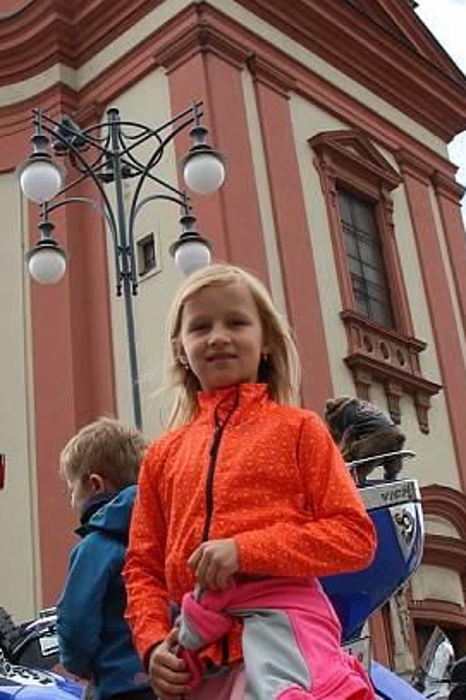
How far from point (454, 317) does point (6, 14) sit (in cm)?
807

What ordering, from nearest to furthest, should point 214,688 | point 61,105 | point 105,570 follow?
1. point 214,688
2. point 105,570
3. point 61,105

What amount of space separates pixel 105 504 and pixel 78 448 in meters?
0.22

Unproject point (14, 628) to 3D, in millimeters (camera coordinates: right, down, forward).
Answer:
(-927, 1184, 4853)

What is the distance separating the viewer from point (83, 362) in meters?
14.6

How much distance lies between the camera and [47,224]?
10.4 metres

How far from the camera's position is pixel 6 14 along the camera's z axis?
17.2 metres

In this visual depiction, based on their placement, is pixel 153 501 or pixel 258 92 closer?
pixel 153 501

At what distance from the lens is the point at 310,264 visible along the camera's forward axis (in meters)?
15.0

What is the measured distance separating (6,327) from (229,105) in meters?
4.09

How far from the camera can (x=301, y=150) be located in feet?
52.8

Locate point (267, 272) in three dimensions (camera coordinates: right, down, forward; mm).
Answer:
(405, -918, 14028)

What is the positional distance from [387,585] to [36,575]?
11.0m

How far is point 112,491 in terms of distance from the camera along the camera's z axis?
10.1 ft

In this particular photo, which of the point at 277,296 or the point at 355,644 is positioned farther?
the point at 277,296

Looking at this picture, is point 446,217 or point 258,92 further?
point 446,217

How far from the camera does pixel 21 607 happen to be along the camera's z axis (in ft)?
44.5

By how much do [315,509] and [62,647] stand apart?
1.02 metres

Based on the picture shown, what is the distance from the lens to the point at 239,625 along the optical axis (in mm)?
1970

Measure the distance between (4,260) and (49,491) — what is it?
3.49 metres

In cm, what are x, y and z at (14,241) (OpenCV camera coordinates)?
(-298, -148, 1584)

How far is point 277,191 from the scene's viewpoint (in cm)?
1497

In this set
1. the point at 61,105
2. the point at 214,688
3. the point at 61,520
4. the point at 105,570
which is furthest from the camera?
the point at 61,105
